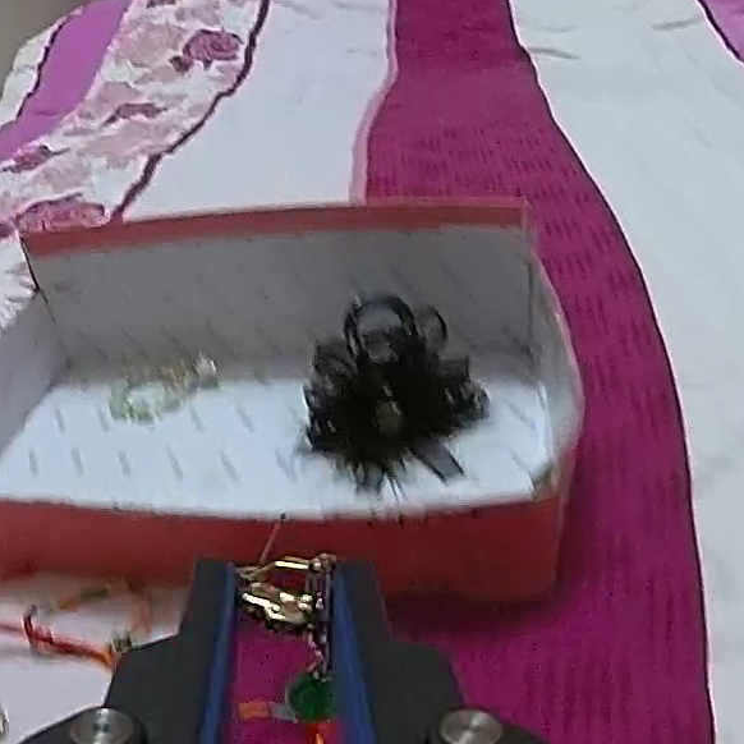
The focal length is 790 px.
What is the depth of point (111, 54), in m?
1.170
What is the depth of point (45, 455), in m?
0.388
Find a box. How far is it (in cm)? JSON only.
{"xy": [30, 468], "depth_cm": 38.3}
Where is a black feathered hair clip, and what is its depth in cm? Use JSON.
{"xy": [385, 393], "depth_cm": 33.8}
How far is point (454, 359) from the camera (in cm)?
36.3
